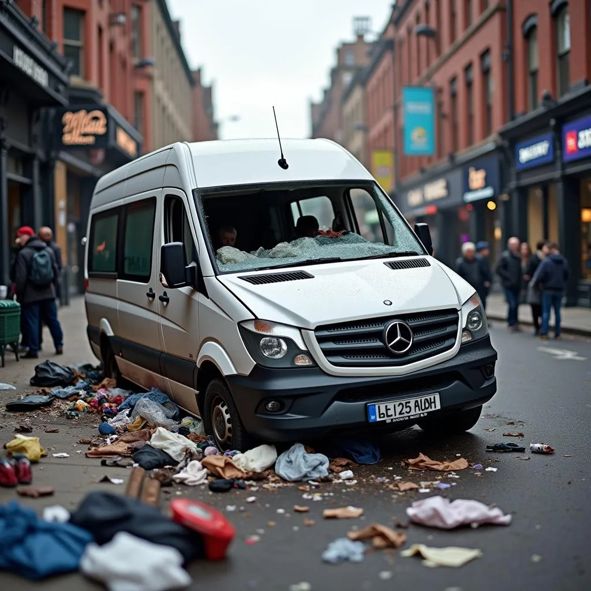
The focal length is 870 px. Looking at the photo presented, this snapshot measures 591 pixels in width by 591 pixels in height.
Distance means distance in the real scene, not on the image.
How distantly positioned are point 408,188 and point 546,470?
38.3m

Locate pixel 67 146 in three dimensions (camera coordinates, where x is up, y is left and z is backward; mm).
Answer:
(4054, 6202, -23734)

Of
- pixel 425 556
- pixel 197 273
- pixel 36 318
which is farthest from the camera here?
pixel 36 318

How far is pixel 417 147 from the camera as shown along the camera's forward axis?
35031 mm

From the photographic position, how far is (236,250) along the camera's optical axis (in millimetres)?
7008

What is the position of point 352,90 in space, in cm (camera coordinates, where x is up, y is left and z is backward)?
(1643, -460, -6994)

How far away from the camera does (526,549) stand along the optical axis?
436cm

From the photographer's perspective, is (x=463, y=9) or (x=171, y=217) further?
(x=463, y=9)

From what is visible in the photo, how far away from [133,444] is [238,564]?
2.79m

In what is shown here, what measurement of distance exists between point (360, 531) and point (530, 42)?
77.4ft

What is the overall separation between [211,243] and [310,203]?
1404mm

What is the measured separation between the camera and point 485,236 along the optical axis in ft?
104

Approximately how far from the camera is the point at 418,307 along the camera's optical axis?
625 centimetres

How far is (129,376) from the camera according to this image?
930cm

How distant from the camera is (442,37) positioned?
36.6 m

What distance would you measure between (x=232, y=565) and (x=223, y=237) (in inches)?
139

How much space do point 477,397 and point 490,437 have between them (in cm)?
88

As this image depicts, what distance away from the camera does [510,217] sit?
88.9 feet

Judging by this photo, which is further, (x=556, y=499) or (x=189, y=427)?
(x=189, y=427)

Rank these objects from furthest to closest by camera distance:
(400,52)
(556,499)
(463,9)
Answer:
1. (400,52)
2. (463,9)
3. (556,499)

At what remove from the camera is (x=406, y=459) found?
6.39m

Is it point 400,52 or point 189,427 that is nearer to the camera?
point 189,427

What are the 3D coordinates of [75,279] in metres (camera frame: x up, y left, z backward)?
(0.59, 7.86, -31.27)
